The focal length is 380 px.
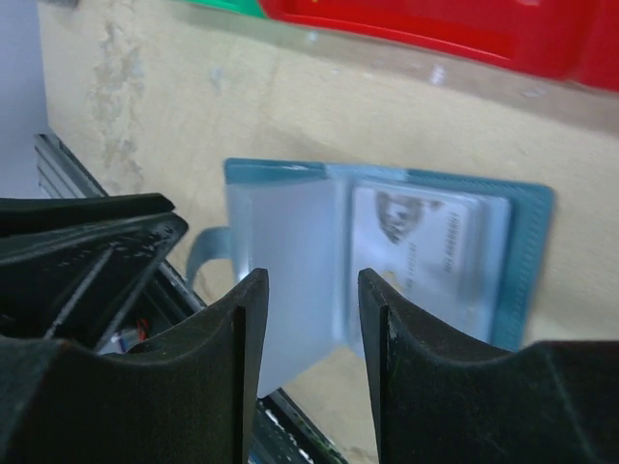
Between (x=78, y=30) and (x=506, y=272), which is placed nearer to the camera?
(x=506, y=272)

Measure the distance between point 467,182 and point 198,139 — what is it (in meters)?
0.194

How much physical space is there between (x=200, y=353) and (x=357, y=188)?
124 mm

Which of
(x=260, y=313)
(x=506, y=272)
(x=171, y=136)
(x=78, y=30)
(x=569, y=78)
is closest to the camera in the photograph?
(x=569, y=78)

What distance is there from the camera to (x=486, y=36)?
10.5cm

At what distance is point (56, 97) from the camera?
0.449 metres

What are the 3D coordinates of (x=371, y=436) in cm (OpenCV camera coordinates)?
(3.4, 12.0, 22.7)

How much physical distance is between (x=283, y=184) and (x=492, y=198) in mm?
90

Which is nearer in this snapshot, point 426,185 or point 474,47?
point 474,47

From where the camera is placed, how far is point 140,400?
0.048 meters

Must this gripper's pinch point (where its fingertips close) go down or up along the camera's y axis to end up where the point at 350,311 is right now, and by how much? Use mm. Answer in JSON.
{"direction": "down", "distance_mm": 24}

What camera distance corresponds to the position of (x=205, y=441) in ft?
0.233

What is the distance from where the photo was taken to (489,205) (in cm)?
14.2

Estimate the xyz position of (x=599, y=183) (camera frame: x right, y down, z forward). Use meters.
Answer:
(0.095, -0.018, 0.125)

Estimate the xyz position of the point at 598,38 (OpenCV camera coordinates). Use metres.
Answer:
(0.063, -0.044, 0.084)

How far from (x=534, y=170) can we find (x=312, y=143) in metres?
0.108

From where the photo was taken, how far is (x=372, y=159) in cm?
18.1

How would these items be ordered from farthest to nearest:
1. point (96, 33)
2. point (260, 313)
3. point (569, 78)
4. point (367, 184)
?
point (96, 33)
point (367, 184)
point (260, 313)
point (569, 78)

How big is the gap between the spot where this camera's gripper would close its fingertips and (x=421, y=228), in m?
0.049

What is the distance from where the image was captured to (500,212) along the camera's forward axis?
0.141m

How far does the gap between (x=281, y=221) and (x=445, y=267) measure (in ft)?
0.244

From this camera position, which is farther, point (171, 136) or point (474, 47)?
point (171, 136)

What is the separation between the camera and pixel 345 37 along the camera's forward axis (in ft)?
0.574

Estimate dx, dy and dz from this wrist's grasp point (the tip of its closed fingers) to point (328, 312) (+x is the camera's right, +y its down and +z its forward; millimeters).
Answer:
(8, 25, 57)

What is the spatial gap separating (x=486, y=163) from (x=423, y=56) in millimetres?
51

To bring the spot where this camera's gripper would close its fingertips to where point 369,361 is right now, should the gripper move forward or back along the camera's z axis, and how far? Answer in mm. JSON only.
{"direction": "back", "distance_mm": 33}

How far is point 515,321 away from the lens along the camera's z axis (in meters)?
0.152
